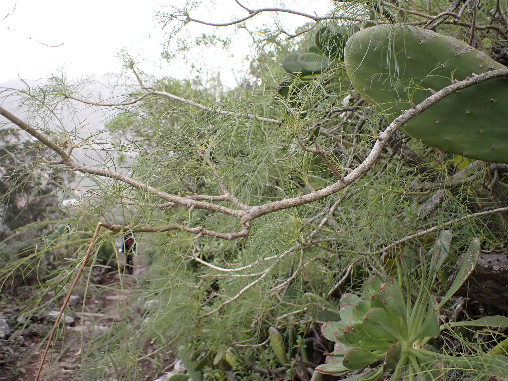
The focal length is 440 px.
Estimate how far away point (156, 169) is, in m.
0.906
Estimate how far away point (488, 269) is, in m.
0.976
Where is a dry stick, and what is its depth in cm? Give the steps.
Location: (210, 109)
Edges: (144, 88), (281, 124)
Span in the image = √((281 − 144)² + (124 − 88)²) = 142 px
Physical span ≈ 32.5 cm
Depth = focal length × physical span ÷ span in the image = 440 × 32.5 ÷ 142 = 100.7 cm
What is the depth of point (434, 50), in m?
0.990
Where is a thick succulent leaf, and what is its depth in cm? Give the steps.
Location: (464, 269)
Edges: (441, 306), (479, 239)
Span in the image = √((479 − 441)² + (306 − 239)²) = 77 px
Physical span ≈ 15.8 cm
Depth = focal length × physical span ÷ span in the image = 440 × 15.8 ÷ 77 = 90.3 cm
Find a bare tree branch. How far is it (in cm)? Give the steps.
Location: (181, 227)
Edges: (104, 226), (248, 234)
Span in the image = √((248 − 104)² + (234 − 226)²) = 144 px
Physical span ≈ 23.8 cm
Depth = focal length × physical span ÷ span in the image = 440 × 23.8 ÷ 144 = 72.7 cm
